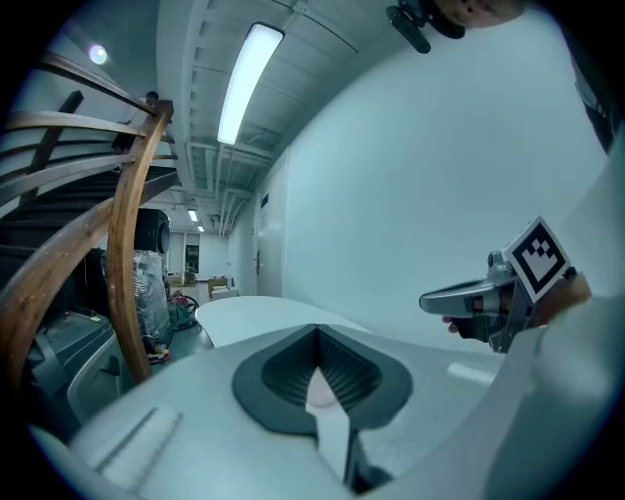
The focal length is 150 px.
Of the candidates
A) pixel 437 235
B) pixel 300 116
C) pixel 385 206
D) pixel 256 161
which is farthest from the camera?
pixel 256 161

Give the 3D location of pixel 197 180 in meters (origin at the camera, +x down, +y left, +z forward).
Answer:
(-1.290, 2.125, 2.116)

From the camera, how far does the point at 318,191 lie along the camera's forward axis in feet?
2.77

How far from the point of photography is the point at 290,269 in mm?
1085

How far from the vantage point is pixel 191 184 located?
192.6cm

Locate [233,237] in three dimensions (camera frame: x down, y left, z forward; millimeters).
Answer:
(-388, 2349, 3960)

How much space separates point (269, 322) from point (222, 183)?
100.76 inches

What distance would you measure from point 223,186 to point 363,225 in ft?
8.56

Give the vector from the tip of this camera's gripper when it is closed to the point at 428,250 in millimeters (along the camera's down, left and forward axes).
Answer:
(-56, -339, 281)

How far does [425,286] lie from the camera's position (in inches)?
15.41

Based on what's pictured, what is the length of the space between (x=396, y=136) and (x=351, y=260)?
55.2 cm

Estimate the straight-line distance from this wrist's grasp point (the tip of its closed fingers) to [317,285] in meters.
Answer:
0.72

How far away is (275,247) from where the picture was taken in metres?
1.35

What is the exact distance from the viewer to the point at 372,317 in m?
0.53

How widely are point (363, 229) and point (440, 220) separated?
29.1 cm

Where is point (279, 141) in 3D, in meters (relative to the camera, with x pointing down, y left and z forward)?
(-1.289, 0.413, 1.473)

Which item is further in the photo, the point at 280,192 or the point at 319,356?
the point at 280,192

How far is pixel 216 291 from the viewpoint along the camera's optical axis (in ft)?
10.47

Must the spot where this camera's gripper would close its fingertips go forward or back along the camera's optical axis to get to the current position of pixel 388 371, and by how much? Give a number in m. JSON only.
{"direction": "back", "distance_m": 0.055}

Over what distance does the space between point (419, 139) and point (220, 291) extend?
413.5 cm

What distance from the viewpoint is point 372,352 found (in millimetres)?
66

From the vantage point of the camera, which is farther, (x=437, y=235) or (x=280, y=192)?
(x=280, y=192)

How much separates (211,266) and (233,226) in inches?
49.09

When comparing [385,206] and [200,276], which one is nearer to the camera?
[385,206]

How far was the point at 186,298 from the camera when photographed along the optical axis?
1.69 meters

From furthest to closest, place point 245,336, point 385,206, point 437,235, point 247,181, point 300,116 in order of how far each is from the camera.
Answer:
point 247,181
point 300,116
point 385,206
point 245,336
point 437,235

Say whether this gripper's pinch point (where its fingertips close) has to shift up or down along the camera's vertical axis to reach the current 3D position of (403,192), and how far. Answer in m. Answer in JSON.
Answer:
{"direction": "up", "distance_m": 0.258}
